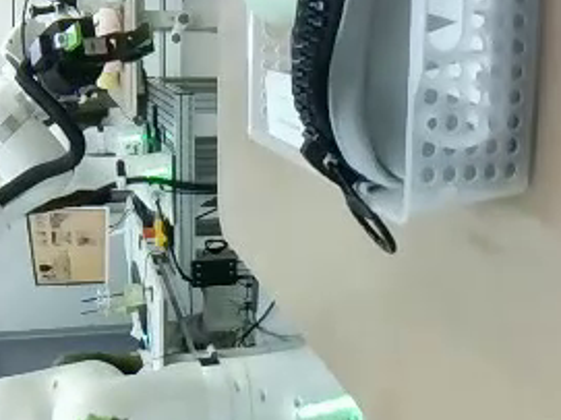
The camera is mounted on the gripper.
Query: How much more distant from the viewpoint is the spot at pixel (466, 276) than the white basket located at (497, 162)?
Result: About 8.5cm.
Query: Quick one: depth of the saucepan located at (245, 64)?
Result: This photo doesn't show any saucepan.
